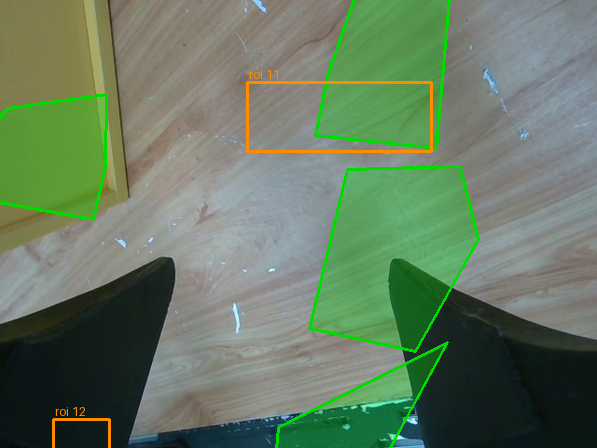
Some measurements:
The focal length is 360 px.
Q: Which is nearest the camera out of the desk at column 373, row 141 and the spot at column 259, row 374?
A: The desk at column 373, row 141.
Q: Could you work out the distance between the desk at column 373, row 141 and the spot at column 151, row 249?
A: 230 millimetres.
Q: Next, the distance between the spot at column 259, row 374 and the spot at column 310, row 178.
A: 205 millimetres.
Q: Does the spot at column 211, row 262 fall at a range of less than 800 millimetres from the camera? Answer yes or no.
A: Yes.
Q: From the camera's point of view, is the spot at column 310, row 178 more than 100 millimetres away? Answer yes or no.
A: Yes.
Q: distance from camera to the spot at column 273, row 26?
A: 215 millimetres.
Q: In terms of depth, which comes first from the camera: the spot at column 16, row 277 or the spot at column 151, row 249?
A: The spot at column 151, row 249.
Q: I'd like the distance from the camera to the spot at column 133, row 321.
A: 115 millimetres.
